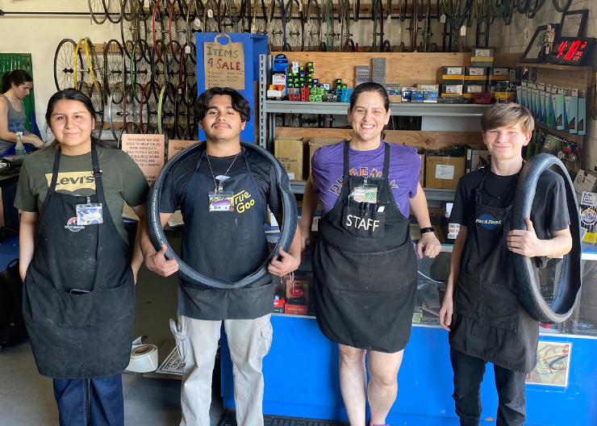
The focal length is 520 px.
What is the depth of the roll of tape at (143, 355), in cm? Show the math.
Endpoints: (141, 336), (141, 373)
Real size ≈ 20.1 cm
Apparent size = 373 − 336 = 37 px
Depth = focal length × real size ÷ apparent size = 520 × 20.1 ÷ 37 = 282.5 cm
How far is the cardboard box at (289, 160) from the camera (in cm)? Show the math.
Endpoints: (291, 137), (291, 180)
Real size ≈ 37.9 cm
Apparent size = 180 − 137 = 43 px
Depth = focal length × real size ÷ apparent size = 520 × 37.9 ÷ 43 = 458.3 cm
